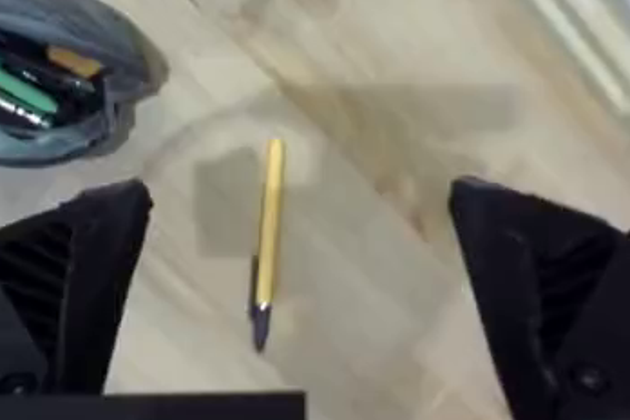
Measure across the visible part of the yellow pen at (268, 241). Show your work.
Actual span ≈ 14.0 cm
Edge pixels: (256, 347), (280, 141)
Span in the image = √((280 - 256)² + (347 - 141)²) = 207 px
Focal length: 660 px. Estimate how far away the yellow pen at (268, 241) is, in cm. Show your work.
Distance = focal length × actual span / span in the image = 660 × 14.0 / 207 = 44.6 cm
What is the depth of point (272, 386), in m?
0.45
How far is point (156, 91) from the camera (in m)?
0.43
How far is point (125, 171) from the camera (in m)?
0.43
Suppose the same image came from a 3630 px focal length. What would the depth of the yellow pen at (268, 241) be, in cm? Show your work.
Distance = focal length × actual span / span in the image = 3630 × 14.0 / 207 = 245.5 cm
